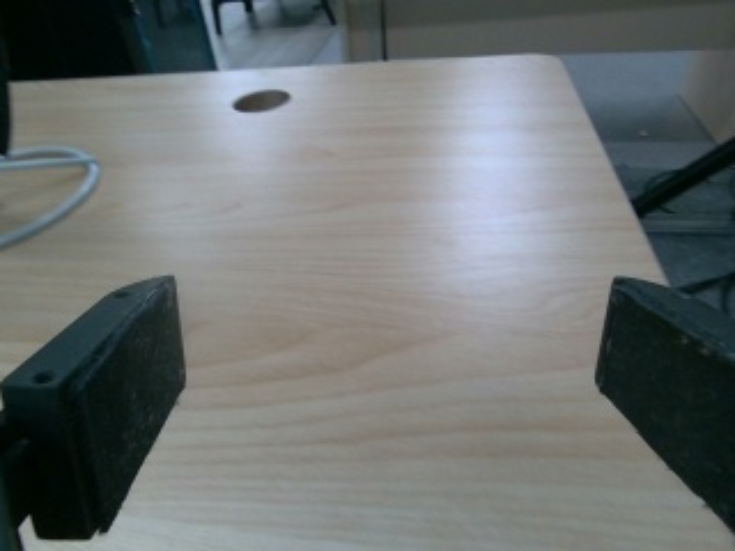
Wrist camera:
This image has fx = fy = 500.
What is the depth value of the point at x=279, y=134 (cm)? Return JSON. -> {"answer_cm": 36.3}
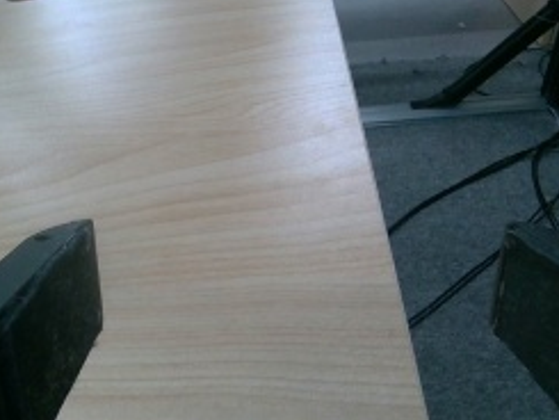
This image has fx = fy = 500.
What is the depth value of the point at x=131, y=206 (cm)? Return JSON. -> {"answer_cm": 19.6}
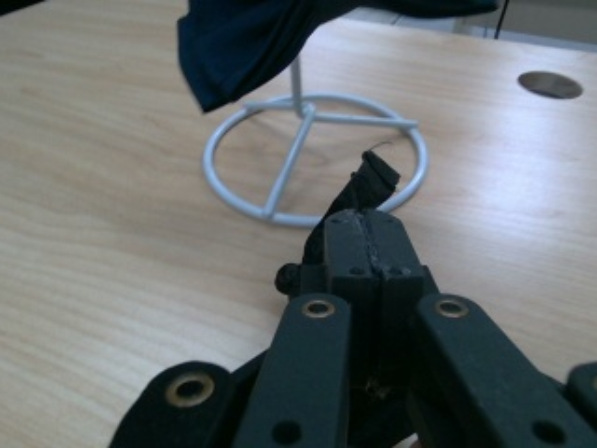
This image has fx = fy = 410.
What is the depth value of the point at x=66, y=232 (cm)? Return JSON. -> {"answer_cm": 21.4}
